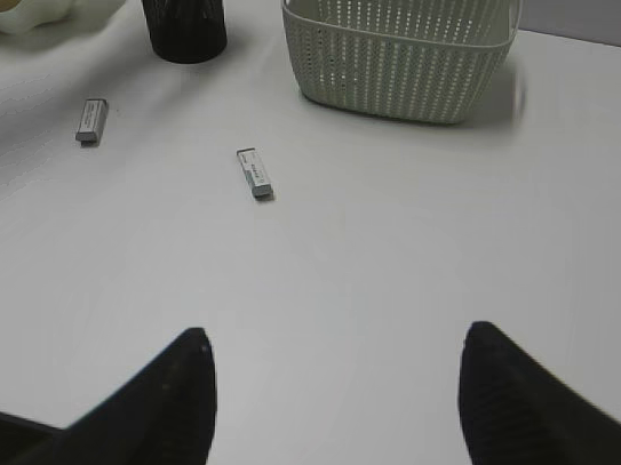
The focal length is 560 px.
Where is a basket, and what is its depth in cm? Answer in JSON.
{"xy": [407, 59], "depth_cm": 47.3}
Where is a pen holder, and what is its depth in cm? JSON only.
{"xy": [186, 27], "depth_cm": 55.4}
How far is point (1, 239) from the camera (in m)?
0.420
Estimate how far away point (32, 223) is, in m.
0.431
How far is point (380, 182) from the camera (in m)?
0.482
